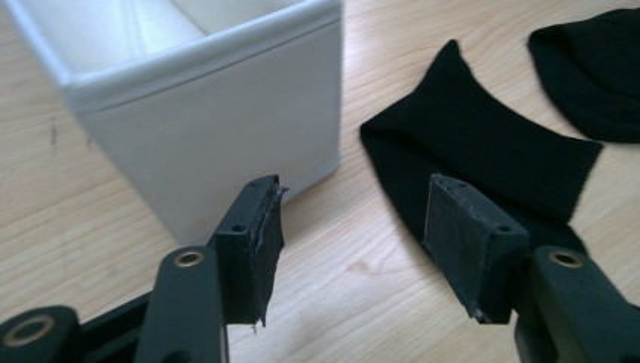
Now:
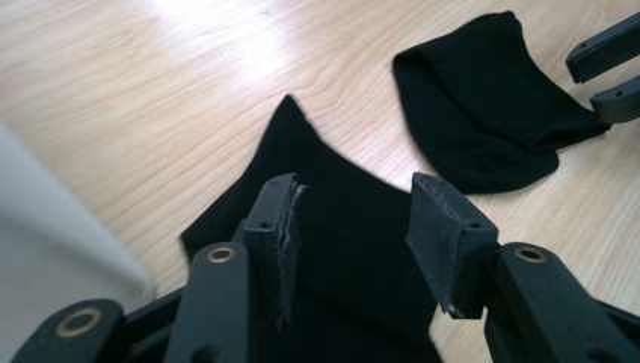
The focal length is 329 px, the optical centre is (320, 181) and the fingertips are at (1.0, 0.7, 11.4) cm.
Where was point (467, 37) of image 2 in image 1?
[601, 24]
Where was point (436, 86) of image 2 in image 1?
[570, 60]
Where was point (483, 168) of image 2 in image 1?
[615, 120]
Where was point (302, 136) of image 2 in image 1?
[460, 76]
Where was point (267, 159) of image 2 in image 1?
[431, 84]
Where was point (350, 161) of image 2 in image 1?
[498, 100]
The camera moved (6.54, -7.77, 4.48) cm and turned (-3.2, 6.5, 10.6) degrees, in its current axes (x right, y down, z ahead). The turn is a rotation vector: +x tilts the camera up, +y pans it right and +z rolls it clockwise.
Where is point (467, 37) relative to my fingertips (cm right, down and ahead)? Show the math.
In image 1: (601, 24)
Lens distortion: small
Without the rotation = (601, 24) rotated by (3.2, -6.5, -10.6) degrees = (517, -29)
Parallax in y = -29 - 37 = -66 px
Pixels from centre = -29 - 181 = -210 px
Depth = (focal length * move down - pixels from centre * move ahead) / parallax = (329 * (-7.77) - (-210) * 4.48) / (-66) = (-2556.33 - (-940.8)) / (-66) = -1615.53 / (-66) = 24.5 cm
Right of the camera ~ 11.0 cm
Down from the camera ~ -10.9 cm
From the fingertips = (right, down, depth) - fingertips = (11.0, -10.9, 24.5) - (1.0, 0.7, 11.4) = (10.0, -11.6, 13.1) cm
If I closed now, would that point be between the fingertips? no
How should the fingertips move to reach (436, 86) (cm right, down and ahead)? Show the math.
In image 1: (570, 60)
Lens distortion: small
Without the rotation = (570, 60) rotated by (3.2, -6.5, -10.6) degrees = (495, 9)
Parallax in y = 9 - 86 = -77 px
Pixels from centre = 9 - 181 = -172 px
Depth = (focal length * move down - pixels from centre * move ahead) / parallax = (329 * (-7.77) - (-172) * 4.48) / (-77) = (-2556.33 - (-770.56)) / (-77) = -1785.77 / (-77) = 23.2 cm
Right of the camera = (x - centre x) * depth / focal length = (436 - 320) * 23.2 / 329 = 8.2 cm
Down from the camera = (y - centre y) * depth / focal length = (86 - 181) * 23.2 / 329 = -6.7 cm
From the fingertips = (right, down, depth) - fingertips = (8.2, -6.7, 23.2) - (1.0, 0.7, 11.4) = (7.2, -7.4, 11.8) cm
If I closed now, would that point be between the fingertips? no
